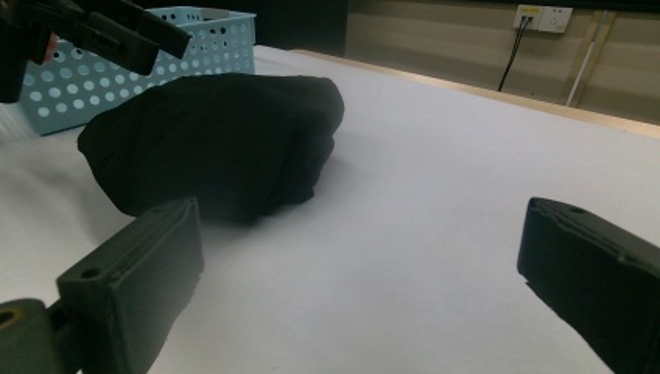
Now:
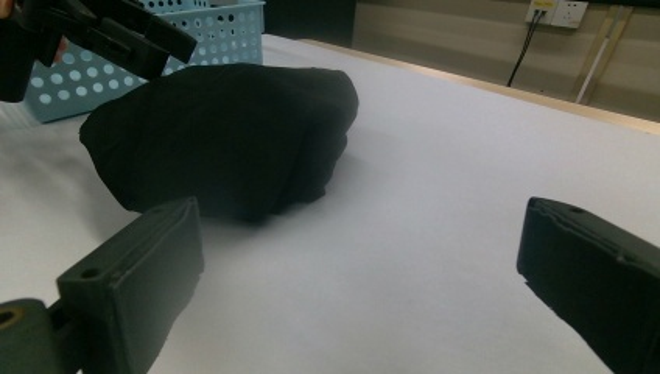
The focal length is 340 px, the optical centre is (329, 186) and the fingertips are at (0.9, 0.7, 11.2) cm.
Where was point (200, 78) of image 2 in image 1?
[192, 87]
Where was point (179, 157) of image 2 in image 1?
[173, 161]
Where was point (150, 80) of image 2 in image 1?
[143, 90]
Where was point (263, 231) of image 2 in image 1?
[255, 232]
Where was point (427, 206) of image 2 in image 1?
[414, 205]
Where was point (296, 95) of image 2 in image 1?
[283, 101]
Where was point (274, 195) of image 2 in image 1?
[264, 197]
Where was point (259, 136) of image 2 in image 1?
[247, 140]
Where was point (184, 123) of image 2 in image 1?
[177, 130]
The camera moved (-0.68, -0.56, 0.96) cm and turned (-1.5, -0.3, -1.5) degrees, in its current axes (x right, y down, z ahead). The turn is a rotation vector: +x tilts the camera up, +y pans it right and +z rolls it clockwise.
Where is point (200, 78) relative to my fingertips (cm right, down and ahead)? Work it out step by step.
In image 1: (192, 87)
Lens distortion: small
With the camera's turn undone = (192, 87) rotated by (1.5, 0.3, 1.5) degrees = (196, 74)
Disparity in x = 196 − 200 = -4 px, too small to triangulate
Depth ≈ 20.2 cm
Right of the camera ≈ -7.8 cm
Down from the camera ≈ -6.5 cm
Offset = (right, down, depth) − fingertips = (-7.8, -6.5, 20.2) − (0.9, 0.7, 11.2) = (-8.7, -7.2, 9.0) cm
Between the fingers? no
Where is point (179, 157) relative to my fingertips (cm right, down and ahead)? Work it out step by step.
In image 1: (173, 161)
Lens distortion: small
With the camera's turn undone = (173, 161) rotated by (1.5, 0.3, 1.5) degrees = (176, 148)
Disparity in y = 148 − 157 = -9 px, too small to triangulate
Depth ≈ 18.4 cm
Right of the camera = (x − centre x) × depth / focal length = (179 − 329) × 18.4 / 340 = -8.1 cm
Down from the camera = (y − centre y) × depth / focal length = (157 − 186) × 18.4 / 340 = -1.6 cm
Offset = (right, down, depth) − fingertips = (-8.1, -1.6, 18.4) − (0.9, 0.7, 11.2) = (-9.0, -2.3, 7.2) cm
Between the fingers? no
